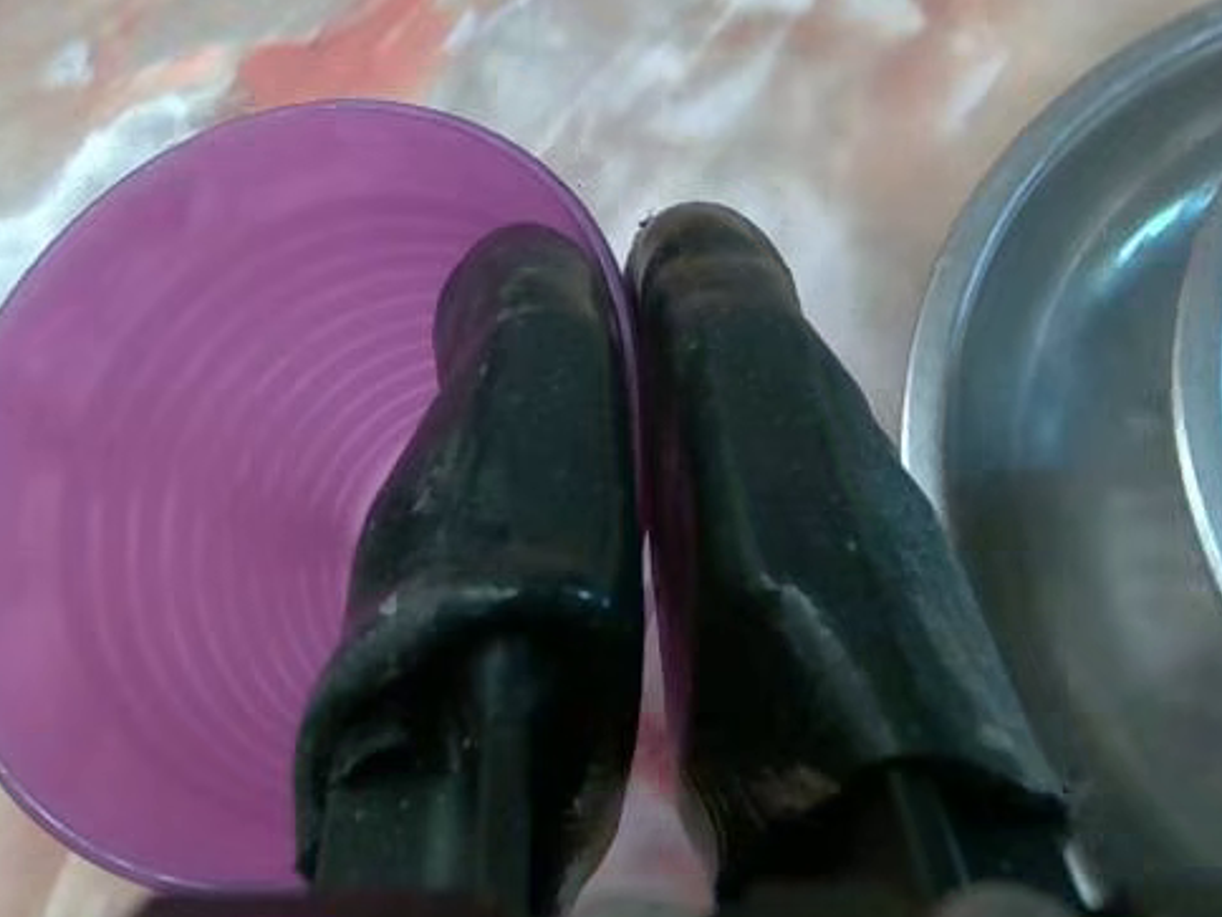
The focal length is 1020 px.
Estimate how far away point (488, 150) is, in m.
0.111
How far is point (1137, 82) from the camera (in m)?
0.166
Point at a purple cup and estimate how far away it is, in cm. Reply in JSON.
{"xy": [200, 478], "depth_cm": 12.4}
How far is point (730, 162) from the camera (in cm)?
21.0
